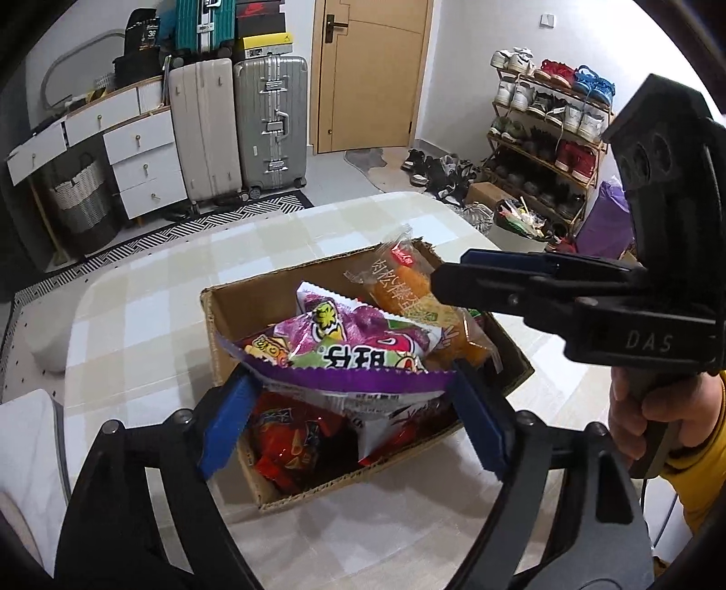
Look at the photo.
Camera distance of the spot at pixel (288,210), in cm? Looking through the camera, the spot at pixel (288,210) is about 134.8 centimetres away.
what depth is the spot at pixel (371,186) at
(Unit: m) From the lens, the spot at pixel (371,186) is about 1.676 metres away.
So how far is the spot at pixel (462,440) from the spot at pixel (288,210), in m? distance from the spot at pixel (462,440) to the spot at pixel (288,210) is roughly 1.316 metres
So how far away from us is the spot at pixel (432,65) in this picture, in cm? The estimated depth of the spot at pixel (432,65) from the camera is 195.7 centimetres.
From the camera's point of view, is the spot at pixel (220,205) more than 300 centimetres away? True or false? false
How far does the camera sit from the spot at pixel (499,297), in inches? From where the picture was taken, the spot at pixel (499,297) is about 4.4 inches away.
